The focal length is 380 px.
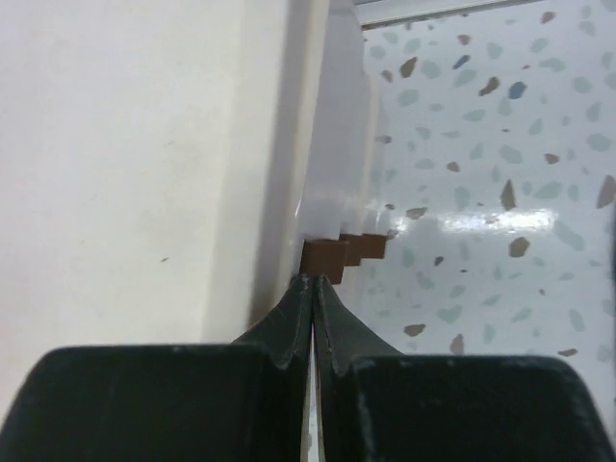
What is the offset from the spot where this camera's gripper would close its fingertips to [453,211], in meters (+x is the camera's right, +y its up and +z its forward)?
(0.125, 0.041, 0.189)

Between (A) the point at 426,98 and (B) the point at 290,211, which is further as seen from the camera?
(A) the point at 426,98

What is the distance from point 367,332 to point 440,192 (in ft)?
0.91

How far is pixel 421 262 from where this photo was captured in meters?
0.35

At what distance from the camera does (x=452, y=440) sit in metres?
0.03

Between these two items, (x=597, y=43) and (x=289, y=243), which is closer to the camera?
(x=289, y=243)

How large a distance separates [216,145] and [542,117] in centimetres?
30.1

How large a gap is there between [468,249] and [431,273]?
1.51 inches

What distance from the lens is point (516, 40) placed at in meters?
0.32

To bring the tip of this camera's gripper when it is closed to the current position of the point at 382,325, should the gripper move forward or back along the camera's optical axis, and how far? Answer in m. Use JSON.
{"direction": "forward", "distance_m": 0.208}

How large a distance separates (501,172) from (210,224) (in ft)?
0.93

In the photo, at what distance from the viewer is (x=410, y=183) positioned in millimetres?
348

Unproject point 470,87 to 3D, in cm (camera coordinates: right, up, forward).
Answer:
(13.7, 13.3, 33.4)

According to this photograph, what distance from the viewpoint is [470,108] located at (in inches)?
13.14

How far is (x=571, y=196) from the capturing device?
1.028 ft

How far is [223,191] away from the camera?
13.4 cm

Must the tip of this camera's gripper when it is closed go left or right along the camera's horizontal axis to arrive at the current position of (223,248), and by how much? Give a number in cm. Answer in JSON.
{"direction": "left", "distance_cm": 3.1}

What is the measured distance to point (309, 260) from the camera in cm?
15.2

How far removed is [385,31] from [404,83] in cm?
5.4

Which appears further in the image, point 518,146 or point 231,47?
point 518,146

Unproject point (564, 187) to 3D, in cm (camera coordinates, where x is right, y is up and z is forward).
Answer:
(20.9, 4.2, 31.5)

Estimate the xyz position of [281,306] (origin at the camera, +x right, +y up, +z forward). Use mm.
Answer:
(-10, -20, 108)

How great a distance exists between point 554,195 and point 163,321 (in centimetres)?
32.0

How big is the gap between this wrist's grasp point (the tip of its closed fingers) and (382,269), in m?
0.22

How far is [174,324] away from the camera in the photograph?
14.0 cm
